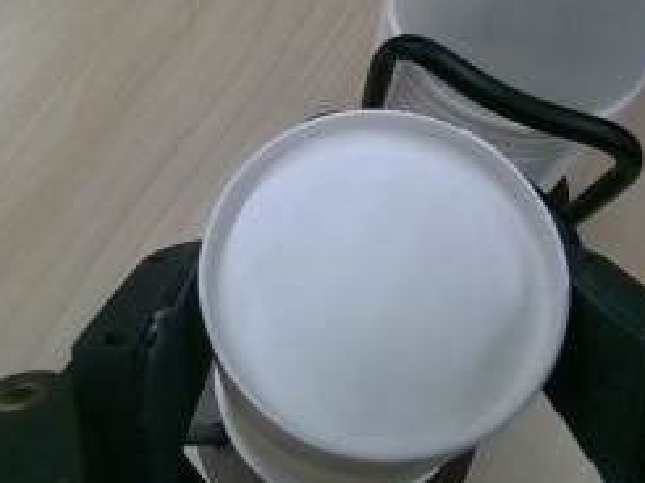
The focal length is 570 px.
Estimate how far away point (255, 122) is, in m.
0.266
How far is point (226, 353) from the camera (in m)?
0.080
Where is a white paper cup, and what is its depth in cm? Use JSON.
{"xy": [386, 276], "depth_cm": 8.4}
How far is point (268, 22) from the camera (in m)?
0.287
